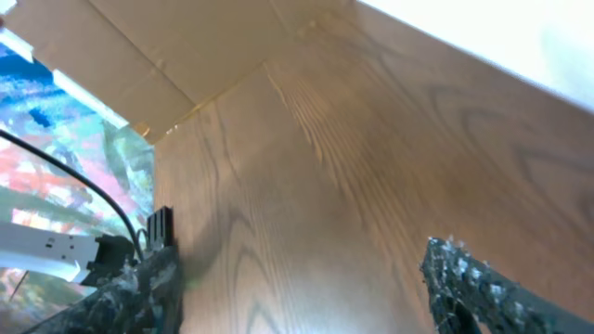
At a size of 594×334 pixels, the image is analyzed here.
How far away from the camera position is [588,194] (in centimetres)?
36.6

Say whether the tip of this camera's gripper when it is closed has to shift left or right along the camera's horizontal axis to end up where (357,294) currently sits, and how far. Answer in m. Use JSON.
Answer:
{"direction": "right", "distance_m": 0.091}

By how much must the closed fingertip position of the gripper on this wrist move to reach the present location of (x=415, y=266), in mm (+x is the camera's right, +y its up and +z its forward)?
(168, -105, 320)

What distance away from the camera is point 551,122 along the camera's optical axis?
434 mm

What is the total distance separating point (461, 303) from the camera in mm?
72

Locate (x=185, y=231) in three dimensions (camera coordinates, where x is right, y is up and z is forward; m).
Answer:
(-0.252, -0.152, 0.693)

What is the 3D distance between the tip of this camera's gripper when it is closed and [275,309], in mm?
433

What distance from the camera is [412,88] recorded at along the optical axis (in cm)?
59.9

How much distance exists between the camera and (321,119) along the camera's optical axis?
682 mm

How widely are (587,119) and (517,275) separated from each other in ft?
0.81

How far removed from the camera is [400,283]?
412 mm

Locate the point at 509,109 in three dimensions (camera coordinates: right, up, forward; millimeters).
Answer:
(344, 91, 477)

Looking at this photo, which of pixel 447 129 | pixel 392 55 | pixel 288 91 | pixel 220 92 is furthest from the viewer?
pixel 220 92

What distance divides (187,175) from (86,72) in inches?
16.02

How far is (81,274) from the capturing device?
48.0 centimetres

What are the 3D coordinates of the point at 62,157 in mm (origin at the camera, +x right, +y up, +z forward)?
(-750, 27, 966)

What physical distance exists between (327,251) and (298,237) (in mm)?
64

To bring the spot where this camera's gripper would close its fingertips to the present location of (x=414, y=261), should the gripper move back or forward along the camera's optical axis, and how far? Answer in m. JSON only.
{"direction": "forward", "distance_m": 0.325}

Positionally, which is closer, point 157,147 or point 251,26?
point 251,26

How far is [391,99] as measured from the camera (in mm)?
611

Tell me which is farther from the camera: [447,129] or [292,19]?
[292,19]

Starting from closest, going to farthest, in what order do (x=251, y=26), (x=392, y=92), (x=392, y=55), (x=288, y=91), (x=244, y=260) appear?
1. (x=244, y=260)
2. (x=392, y=92)
3. (x=392, y=55)
4. (x=288, y=91)
5. (x=251, y=26)

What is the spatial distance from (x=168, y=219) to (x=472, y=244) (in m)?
0.64

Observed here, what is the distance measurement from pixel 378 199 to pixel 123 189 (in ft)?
3.25

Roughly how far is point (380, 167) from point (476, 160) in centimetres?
14.8

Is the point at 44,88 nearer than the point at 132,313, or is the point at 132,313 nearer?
the point at 132,313

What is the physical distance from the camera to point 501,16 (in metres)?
0.45
